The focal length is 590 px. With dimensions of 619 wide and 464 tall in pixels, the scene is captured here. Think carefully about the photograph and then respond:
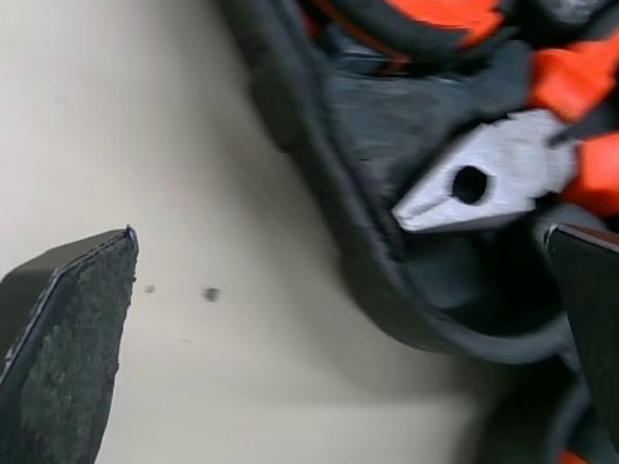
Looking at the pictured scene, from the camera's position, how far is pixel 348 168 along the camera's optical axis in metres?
0.12

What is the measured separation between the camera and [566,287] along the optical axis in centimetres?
9.3

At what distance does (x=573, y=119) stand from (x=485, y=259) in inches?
1.65

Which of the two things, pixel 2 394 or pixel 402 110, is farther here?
pixel 402 110

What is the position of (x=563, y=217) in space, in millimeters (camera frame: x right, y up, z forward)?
(60, 3, 136)

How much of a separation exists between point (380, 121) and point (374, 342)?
0.168 ft

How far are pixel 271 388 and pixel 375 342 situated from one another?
0.03 meters

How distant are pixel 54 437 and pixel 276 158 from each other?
0.267 feet

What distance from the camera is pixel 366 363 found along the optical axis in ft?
0.45

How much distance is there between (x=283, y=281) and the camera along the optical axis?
132 millimetres

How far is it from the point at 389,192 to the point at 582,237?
4.5cm

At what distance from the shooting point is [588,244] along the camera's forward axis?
0.09 meters

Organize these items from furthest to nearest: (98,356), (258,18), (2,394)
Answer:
(258,18)
(98,356)
(2,394)

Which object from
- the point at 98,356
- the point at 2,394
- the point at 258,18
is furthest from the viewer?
the point at 258,18

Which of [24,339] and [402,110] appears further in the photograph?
[402,110]

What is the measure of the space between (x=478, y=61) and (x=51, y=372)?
118mm

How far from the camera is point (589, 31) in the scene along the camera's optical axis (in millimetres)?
154

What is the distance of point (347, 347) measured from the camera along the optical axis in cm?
13.5

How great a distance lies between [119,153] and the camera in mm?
124

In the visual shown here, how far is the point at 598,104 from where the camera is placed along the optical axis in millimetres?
157

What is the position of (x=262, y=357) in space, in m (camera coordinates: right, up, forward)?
(-0.010, -0.027, 0.127)

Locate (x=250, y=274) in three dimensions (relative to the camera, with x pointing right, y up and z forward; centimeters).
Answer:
(-1.3, -0.9, 13.0)
